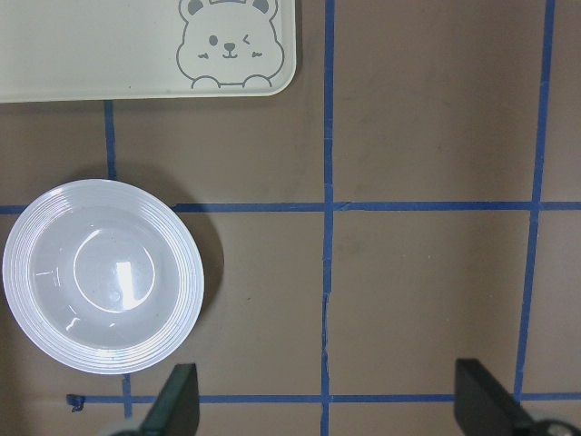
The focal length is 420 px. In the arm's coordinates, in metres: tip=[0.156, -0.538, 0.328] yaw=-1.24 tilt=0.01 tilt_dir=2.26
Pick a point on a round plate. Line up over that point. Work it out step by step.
Round plate: at (103, 274)
Where the gripper would land: (306, 240)
Offset right in the image ≈ -0.237 m
Offset up in the image ≈ -0.035 m
Image right, in the arm's axes = (cos(yaw), sin(yaw)) = (cos(-1.24), sin(-1.24)) = (0.325, -0.946)
Image up, in the arm's axes = (-sin(yaw), cos(yaw)) = (0.946, 0.325)
Move = offset right · image right + offset up · image up = -0.237 · (0.325, -0.946) + (-0.035) · (0.946, 0.325) = (-0.110, 0.213) m
New position = tip + move = (0.156, -0.538) + (-0.110, 0.213) = (0.046, -0.325) m
Distance to move = √((-0.110)² + 0.213²) = 0.240 m
Lined up already (within 0.02 m)? 0.240 ≥ 0.02, so no
